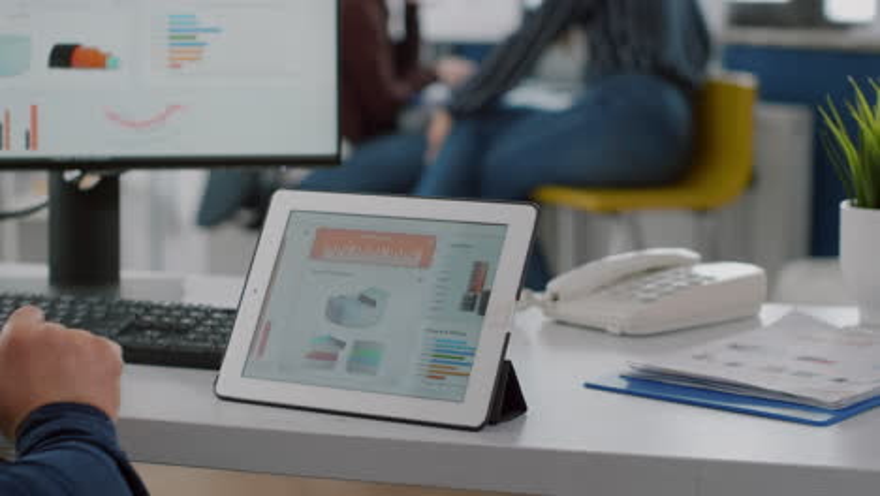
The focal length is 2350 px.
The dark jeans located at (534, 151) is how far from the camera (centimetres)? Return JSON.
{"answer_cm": 438.2}
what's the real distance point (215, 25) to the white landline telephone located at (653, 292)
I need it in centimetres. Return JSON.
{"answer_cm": 52.2}
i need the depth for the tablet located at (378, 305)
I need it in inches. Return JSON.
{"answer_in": 78.3}
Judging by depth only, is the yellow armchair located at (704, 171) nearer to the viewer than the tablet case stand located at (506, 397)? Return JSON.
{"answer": false}
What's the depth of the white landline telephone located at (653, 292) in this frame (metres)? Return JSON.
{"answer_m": 2.293}
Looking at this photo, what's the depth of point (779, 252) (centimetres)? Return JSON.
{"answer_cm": 488.3}
